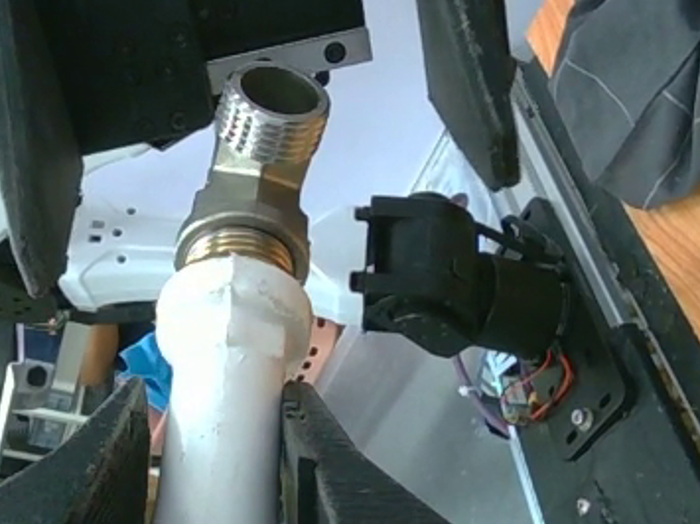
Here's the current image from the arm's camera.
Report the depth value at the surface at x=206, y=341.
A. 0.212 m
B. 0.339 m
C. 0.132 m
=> C
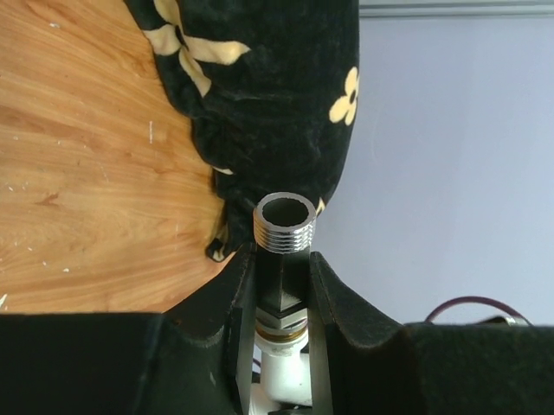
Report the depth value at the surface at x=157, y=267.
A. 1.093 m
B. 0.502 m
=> B
